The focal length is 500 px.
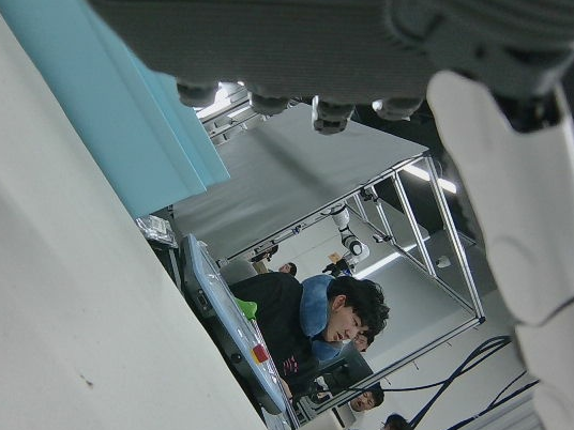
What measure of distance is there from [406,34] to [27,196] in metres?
0.29

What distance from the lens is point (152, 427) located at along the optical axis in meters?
0.31

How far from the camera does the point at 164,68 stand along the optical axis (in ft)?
0.29

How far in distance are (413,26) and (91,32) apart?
0.50m

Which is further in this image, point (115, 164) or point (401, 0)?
point (115, 164)

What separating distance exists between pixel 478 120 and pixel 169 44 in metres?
0.05

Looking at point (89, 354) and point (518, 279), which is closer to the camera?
point (518, 279)

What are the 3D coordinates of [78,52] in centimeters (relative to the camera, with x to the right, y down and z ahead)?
(-21.2, -16.5, 50.3)

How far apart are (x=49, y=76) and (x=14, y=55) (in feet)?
0.21

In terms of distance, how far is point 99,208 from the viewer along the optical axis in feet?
1.47

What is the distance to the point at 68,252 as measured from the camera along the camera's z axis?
324mm

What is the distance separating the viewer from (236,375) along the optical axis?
75.1 centimetres

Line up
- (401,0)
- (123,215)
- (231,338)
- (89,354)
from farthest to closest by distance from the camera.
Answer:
(231,338), (123,215), (89,354), (401,0)

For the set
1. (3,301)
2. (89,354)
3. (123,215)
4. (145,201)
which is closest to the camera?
(3,301)

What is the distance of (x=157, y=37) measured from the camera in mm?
83

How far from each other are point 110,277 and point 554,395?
345 mm

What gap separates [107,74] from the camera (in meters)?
0.51

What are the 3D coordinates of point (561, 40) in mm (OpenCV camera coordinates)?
(34, -22, 61)

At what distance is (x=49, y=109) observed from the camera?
461 mm

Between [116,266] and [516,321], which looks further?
[116,266]

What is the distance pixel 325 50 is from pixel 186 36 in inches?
0.91

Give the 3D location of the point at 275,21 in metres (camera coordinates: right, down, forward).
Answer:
(-0.002, -0.030, 0.077)

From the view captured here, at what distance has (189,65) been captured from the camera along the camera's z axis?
8.9 cm
